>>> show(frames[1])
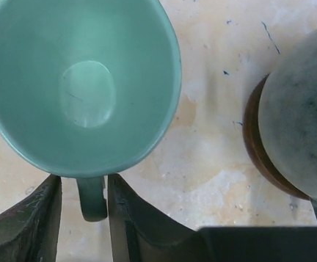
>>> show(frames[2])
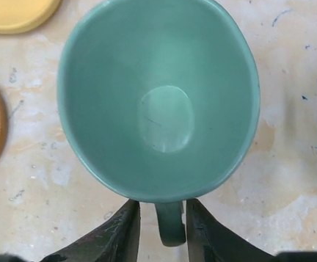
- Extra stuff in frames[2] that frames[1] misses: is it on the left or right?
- left
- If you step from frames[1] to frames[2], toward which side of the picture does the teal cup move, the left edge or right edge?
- right edge
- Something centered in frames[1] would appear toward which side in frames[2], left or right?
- right
